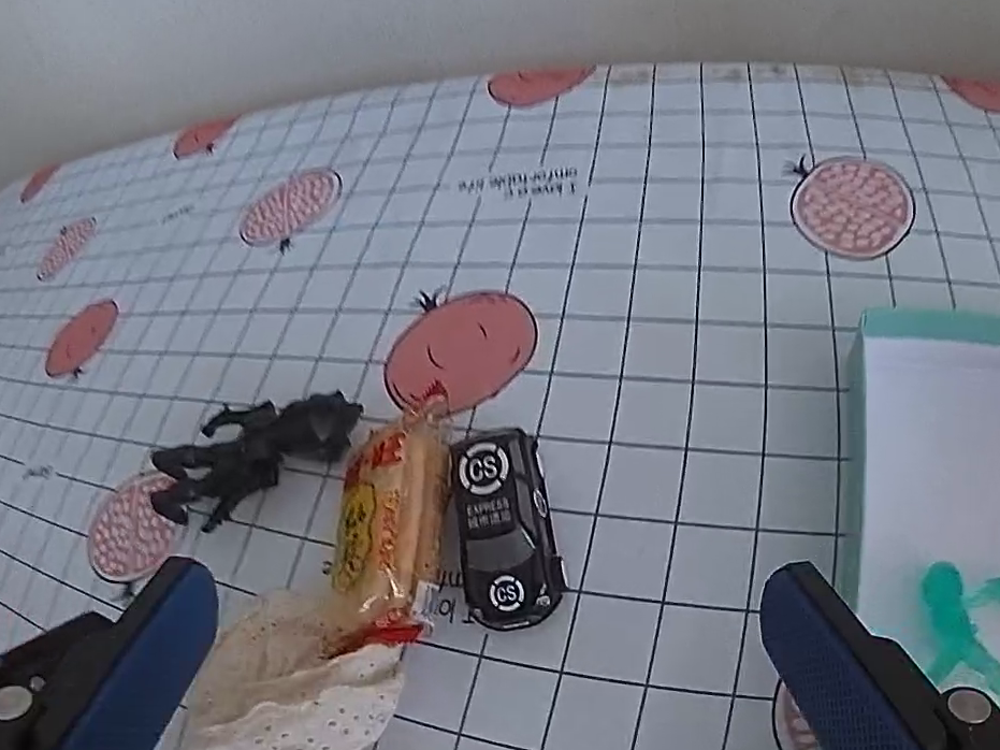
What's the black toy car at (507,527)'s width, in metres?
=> approximately 0.031 m
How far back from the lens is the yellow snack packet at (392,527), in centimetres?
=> approximately 21.3 cm
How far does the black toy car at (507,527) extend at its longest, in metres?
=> approximately 0.068 m
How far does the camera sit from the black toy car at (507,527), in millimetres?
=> approximately 213 mm
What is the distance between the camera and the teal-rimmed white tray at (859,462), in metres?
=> approximately 0.190 m
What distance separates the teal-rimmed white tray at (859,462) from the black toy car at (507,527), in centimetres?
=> approximately 11.9 cm
